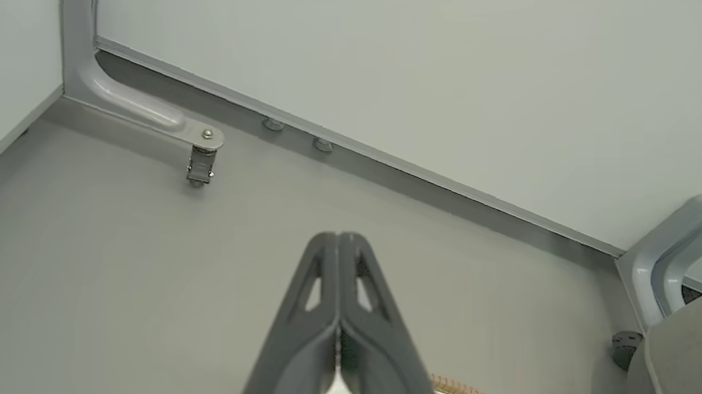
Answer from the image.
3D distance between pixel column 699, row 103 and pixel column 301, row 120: 54.3 centimeters
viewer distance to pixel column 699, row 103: 67.9 centimeters
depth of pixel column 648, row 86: 66.9 centimeters
